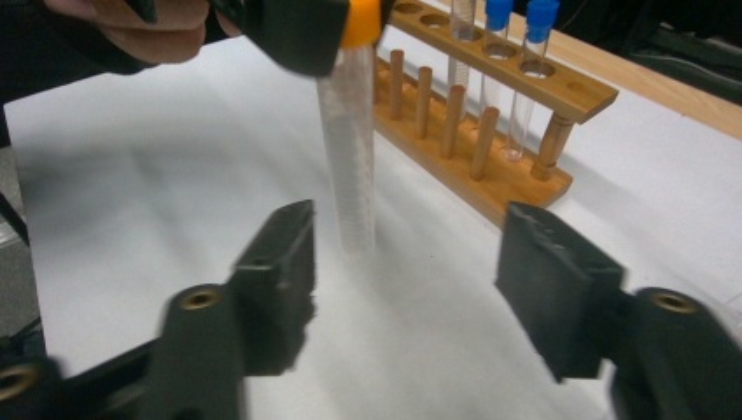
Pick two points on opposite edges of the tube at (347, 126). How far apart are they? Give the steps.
Real span ≈ 1.6 cm
Edge pixels: (323, 126), (372, 128)
Span in the image = √((372 − 323)² + (128 − 126)²) = 49 px
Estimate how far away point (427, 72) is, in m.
0.26
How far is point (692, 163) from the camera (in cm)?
30.1
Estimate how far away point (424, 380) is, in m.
0.20
